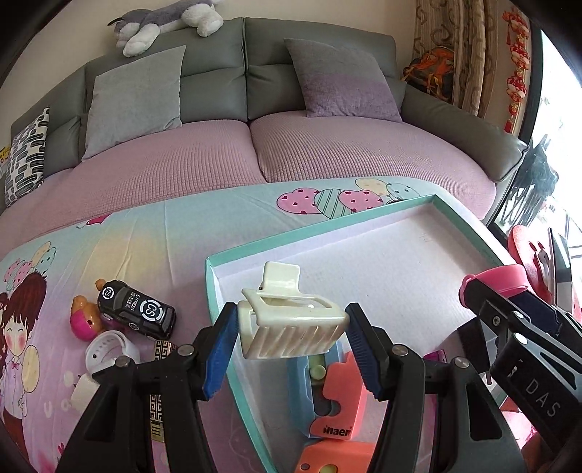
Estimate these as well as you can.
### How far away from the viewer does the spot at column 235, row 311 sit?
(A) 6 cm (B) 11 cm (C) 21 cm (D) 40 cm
B

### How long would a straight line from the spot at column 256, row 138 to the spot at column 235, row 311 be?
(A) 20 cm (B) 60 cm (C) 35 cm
B

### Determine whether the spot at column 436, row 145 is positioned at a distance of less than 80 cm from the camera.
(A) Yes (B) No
A

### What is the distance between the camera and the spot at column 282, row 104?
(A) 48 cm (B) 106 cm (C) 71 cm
C

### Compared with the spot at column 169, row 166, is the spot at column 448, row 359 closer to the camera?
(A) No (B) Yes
B

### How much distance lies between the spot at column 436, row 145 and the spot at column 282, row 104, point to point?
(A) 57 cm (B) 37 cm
A

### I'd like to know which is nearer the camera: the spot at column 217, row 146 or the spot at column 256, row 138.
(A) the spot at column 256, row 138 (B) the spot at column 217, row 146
B

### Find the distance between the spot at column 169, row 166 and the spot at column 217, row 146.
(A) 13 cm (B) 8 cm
A

